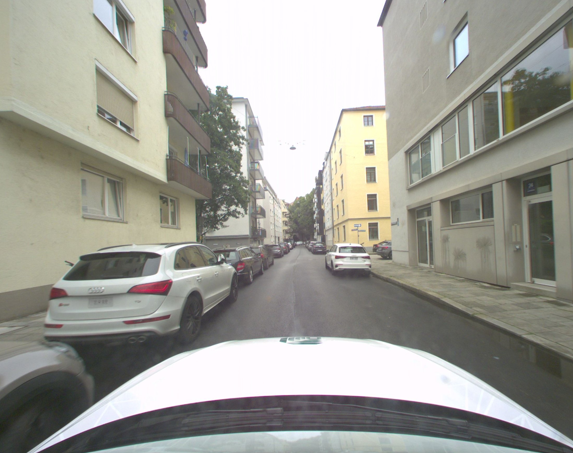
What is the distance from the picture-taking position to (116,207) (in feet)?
30.5

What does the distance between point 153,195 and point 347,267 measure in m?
8.77

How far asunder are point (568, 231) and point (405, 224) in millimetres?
8376

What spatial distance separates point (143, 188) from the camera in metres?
10.3

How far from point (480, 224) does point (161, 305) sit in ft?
28.4

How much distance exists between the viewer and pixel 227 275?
246 inches

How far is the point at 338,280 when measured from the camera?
984 centimetres

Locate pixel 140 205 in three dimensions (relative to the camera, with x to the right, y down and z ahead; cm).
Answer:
(-554, -75, 997)

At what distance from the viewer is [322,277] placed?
1072 centimetres

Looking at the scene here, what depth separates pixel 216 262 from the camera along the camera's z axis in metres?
6.08

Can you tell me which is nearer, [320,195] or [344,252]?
[344,252]

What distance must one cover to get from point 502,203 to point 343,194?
26.0 meters

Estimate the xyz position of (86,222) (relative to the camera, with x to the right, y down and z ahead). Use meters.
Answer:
(-5.65, -0.09, 7.47)

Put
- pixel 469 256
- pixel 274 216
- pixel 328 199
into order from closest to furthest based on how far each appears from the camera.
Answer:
pixel 469 256, pixel 328 199, pixel 274 216

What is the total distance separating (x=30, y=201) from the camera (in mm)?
6024

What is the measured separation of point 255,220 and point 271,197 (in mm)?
21660

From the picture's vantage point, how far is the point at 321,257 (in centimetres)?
2190

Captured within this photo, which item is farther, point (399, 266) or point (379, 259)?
point (379, 259)

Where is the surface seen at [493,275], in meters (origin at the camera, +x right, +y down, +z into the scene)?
(5.94, 1.39, 6.92)

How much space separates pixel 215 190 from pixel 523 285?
1605 centimetres

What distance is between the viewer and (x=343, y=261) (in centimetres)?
1092

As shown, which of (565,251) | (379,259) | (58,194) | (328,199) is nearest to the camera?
(565,251)

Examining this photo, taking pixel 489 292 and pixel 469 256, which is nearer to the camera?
pixel 489 292
